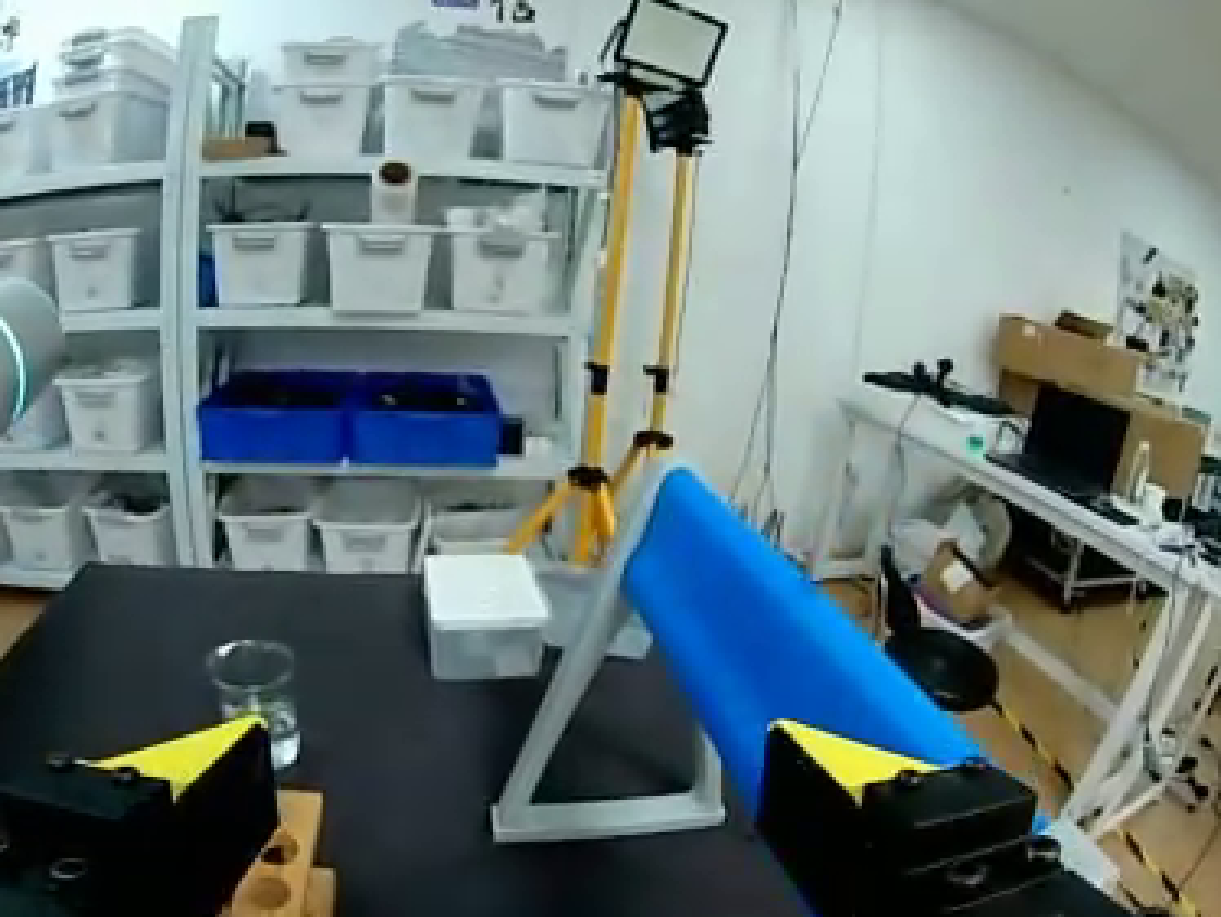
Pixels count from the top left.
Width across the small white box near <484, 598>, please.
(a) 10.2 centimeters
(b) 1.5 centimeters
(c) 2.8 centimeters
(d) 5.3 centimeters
a
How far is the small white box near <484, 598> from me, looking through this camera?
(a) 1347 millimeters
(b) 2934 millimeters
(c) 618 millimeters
c
